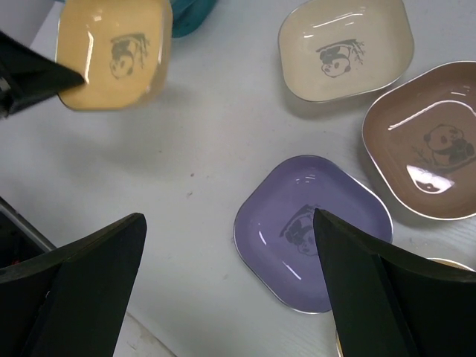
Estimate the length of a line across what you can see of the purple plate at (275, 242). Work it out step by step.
Actual span: about 14.6 cm
Opposite edges: (263, 282), (355, 180)
Apparent span = sqrt((355 - 263)^2 + (282 - 180)^2) = 137 px
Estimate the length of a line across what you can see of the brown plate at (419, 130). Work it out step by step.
Actual span: about 14.0 cm
Opposite edges: (419, 76), (419, 213)
Apparent span = 213 - 76 = 137 px
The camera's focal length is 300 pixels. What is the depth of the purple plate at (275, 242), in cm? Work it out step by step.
Distance = focal length * actual span / apparent span = 300 * 14.6 / 137 = 32.0 cm
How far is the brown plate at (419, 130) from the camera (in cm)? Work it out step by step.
Distance = focal length * actual span / apparent span = 300 * 14.0 / 137 = 30.7 cm
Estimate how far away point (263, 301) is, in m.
0.334
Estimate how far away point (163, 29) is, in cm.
31.3
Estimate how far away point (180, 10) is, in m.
0.414
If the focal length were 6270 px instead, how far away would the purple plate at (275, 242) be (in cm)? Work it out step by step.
Distance = focal length * actual span / apparent span = 6270 * 14.6 / 137 = 668.2 cm
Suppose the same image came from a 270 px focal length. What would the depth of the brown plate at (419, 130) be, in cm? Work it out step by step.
Distance = focal length * actual span / apparent span = 270 * 14.0 / 137 = 27.6 cm
